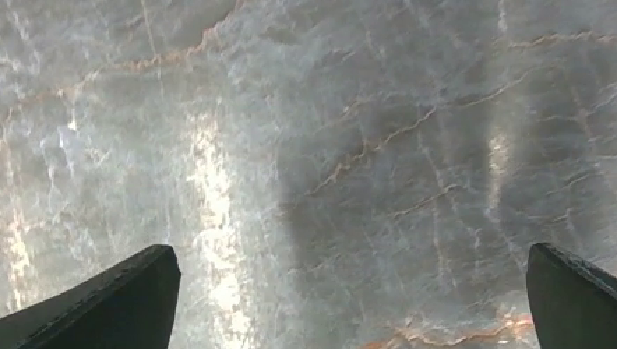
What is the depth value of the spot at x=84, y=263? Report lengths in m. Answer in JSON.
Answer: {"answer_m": 0.213}
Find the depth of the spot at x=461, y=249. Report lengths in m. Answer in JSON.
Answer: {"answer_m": 0.186}
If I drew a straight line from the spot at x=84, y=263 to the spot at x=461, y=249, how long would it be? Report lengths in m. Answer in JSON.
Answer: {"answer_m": 0.128}
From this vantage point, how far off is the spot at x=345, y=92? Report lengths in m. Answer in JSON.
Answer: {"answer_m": 0.187}
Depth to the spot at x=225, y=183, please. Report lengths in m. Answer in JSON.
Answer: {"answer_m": 0.199}
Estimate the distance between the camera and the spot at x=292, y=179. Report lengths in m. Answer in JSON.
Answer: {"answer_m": 0.194}
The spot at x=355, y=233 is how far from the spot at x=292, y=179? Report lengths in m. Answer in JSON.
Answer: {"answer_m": 0.027}
